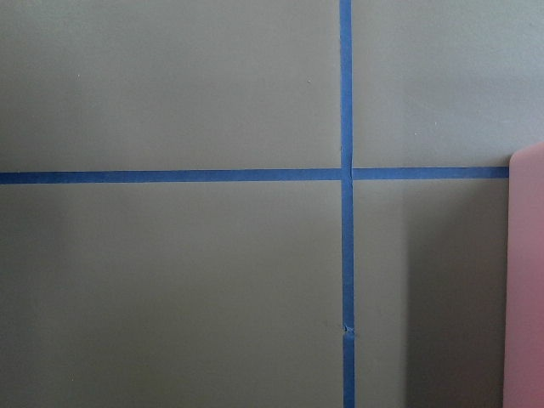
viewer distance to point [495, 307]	33.6 cm
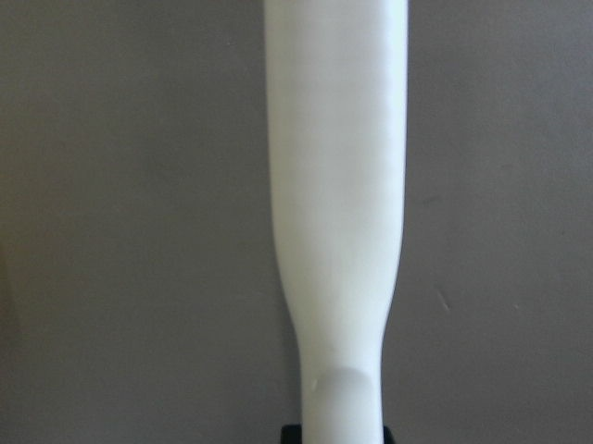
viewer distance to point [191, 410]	30.9 cm
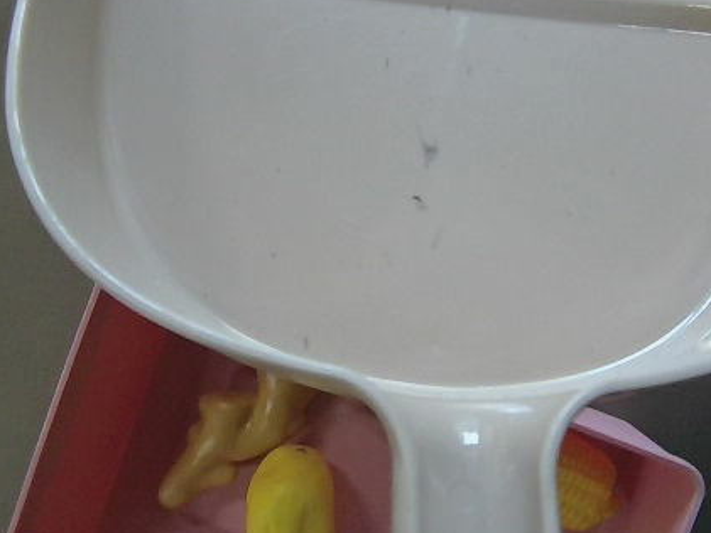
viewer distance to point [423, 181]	21.9 cm
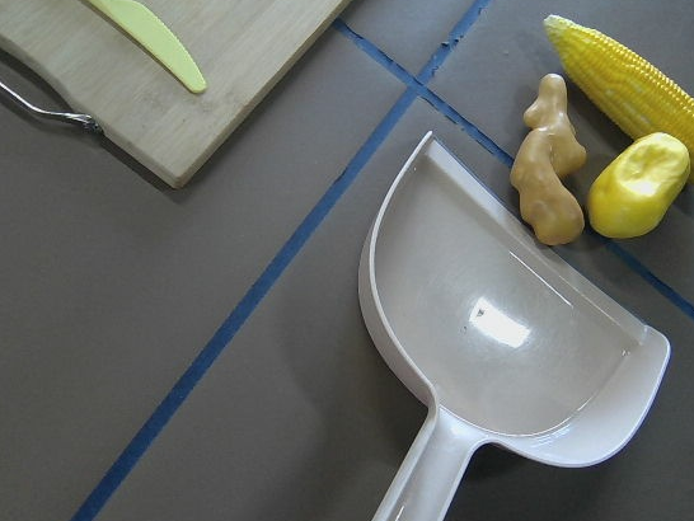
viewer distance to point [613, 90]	46.0 cm
